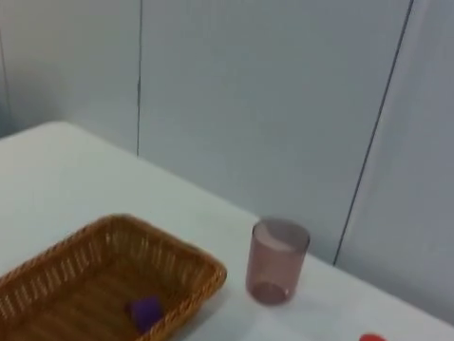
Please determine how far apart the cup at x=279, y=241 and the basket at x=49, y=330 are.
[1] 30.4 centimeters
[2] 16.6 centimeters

1

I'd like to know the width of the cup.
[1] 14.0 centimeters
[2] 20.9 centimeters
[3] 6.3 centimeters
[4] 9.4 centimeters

3

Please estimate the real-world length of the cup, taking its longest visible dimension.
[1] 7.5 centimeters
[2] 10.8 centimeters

2

